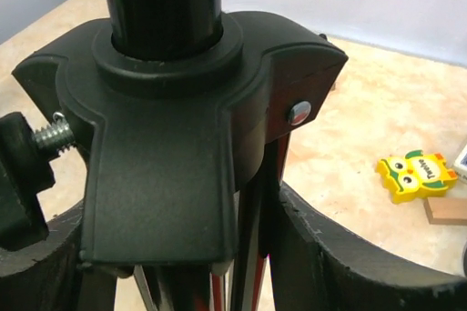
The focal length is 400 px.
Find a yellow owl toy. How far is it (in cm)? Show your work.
Position in the image: (418, 177)
Edges: (382, 181), (450, 169)
Span in pixels = sqrt((450 - 382)^2 + (181 - 169)^2) = 69 px
Physical span ≈ 7.2 cm
Depth = focal length * physical span / span in pixels = 400 * 7.2 / 69 = 41.7 cm
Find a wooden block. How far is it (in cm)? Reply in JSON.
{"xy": [450, 210], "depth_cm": 38.6}
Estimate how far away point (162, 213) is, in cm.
6.5
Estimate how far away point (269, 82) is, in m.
0.085
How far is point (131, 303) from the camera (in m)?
0.363
